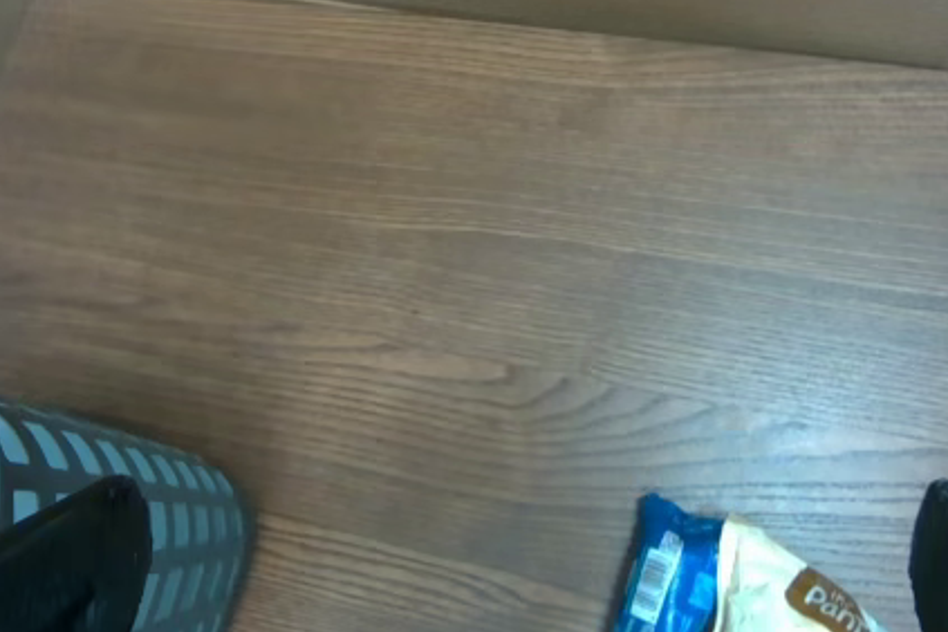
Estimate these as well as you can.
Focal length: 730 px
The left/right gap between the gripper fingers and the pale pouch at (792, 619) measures 14.4 cm right.
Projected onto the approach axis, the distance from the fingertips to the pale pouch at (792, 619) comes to 19.2 cm.
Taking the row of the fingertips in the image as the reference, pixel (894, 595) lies below it.
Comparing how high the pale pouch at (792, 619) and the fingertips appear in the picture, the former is lower.
